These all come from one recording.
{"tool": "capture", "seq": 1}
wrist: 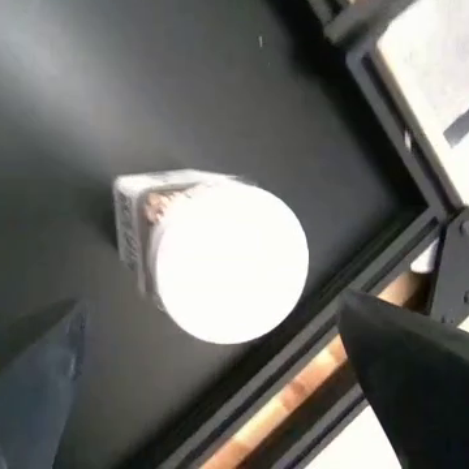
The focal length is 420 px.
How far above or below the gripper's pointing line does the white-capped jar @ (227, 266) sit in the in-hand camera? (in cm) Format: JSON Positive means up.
{"up_cm": 0.7}
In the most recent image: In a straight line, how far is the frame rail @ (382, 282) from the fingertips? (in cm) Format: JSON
{"estimate_cm": 17.1}
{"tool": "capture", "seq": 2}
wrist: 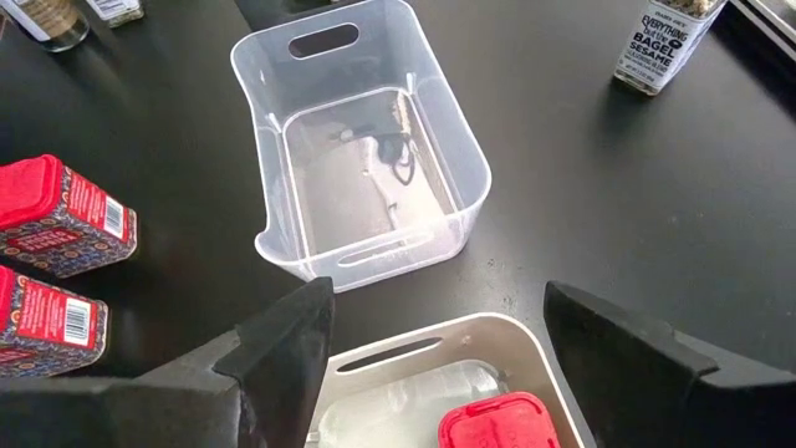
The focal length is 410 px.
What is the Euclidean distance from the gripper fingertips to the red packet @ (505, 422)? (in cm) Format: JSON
{"estimate_cm": 9.7}
